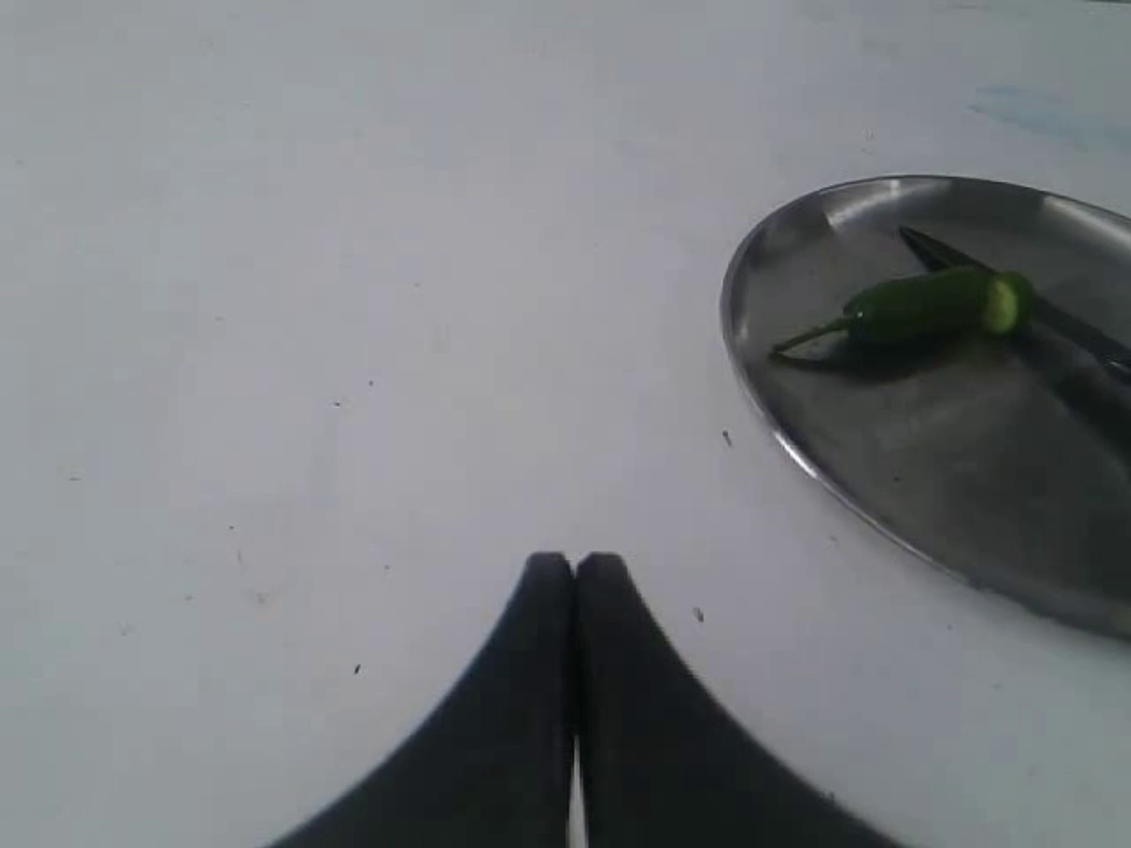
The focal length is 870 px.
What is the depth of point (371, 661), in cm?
23.4
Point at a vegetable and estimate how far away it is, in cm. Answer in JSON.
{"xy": [956, 299], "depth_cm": 35.9}
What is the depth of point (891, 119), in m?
0.505
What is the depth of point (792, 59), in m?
0.560
